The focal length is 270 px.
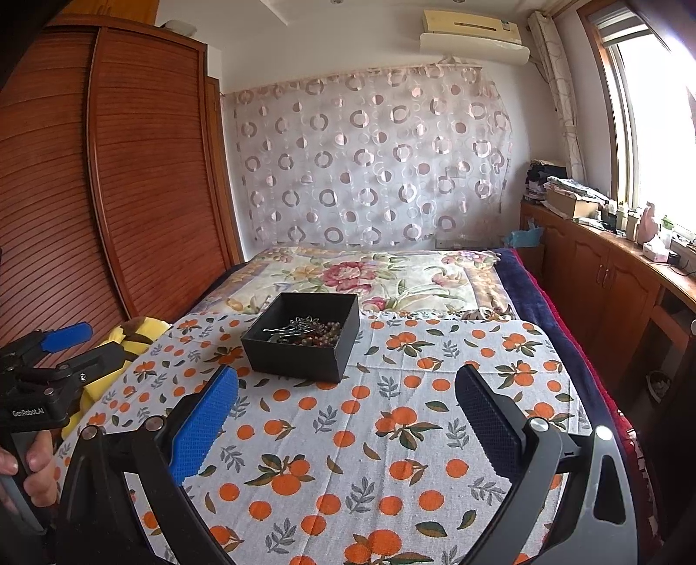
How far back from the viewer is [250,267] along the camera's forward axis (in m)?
1.361

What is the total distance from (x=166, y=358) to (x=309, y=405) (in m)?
0.281

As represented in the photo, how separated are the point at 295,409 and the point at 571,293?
166.0 centimetres

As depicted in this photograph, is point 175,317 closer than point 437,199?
Yes

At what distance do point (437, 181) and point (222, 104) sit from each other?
2.034 m

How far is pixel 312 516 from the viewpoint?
166mm

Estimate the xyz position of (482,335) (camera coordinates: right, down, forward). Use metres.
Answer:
(0.200, 0.063, 0.356)

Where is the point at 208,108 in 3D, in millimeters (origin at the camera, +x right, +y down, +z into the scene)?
(-747, -995, 1048)

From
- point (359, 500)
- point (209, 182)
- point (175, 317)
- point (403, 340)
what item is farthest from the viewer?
point (209, 182)

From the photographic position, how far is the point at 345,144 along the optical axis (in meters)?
1.870

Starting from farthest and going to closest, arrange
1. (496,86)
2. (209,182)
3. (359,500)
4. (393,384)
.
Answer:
(496,86) → (209,182) → (393,384) → (359,500)

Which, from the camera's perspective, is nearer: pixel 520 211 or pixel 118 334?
pixel 118 334

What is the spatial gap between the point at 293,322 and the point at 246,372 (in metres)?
0.107

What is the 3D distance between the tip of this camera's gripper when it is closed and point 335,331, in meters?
0.248

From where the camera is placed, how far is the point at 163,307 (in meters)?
0.938

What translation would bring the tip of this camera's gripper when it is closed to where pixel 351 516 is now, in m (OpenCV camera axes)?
(0.003, 0.148, 0.036)

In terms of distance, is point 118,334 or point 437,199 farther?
point 437,199

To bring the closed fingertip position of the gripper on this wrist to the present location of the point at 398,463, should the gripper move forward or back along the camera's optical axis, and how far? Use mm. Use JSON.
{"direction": "forward", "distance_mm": 79}

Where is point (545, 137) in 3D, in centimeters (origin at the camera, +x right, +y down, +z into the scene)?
(163.6, -127.9, 146.8)

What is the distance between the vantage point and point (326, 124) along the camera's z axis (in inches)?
71.14

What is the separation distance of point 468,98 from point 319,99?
3.845 ft

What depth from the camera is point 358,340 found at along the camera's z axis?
1.262 feet

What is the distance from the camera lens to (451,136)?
1674 millimetres

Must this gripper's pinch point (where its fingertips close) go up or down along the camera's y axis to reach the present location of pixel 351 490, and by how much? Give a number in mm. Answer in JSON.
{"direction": "down", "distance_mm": 137}

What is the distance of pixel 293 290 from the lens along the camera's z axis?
1171 millimetres

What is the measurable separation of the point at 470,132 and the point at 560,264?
46.16 inches

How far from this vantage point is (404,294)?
105.0 cm
